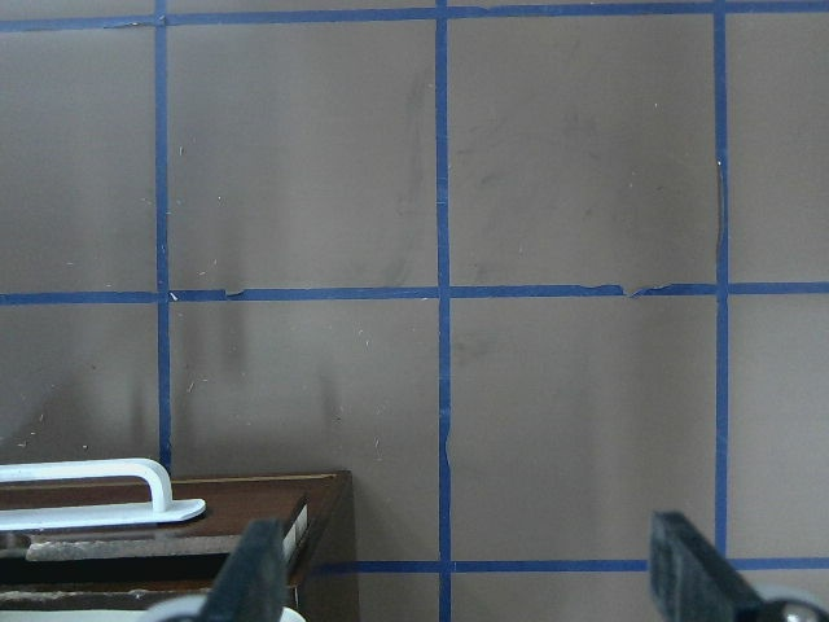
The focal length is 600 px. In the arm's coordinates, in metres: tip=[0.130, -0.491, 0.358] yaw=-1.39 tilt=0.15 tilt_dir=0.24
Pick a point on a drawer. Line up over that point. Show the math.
Drawer: pixel (233, 518)
Spot straight below the gripper: (440, 398)
Error right in the image ≈ -0.147 m
Error up in the image ≈ -0.071 m
Image right, in the arm's axes = (cos(yaw), sin(yaw)) = (cos(-1.39), sin(-1.39)) = (0.180, -0.984)
Image up, in the arm's axes = (-sin(yaw), cos(yaw)) = (0.984, 0.180)
Move = error right * image right + error up * image up = -0.147 * (0.180, -0.984) + (-0.071) * (0.984, 0.180) = (-0.096, 0.132) m
Goal = tip + move = (0.130, -0.491) + (-0.096, 0.132) = (0.034, -0.359) m
Length of the move = sqrt((-0.096)^2 + 0.132^2) = 0.163 m
Lined up already (within 0.02 m)? 0.163 >= 0.02, so no
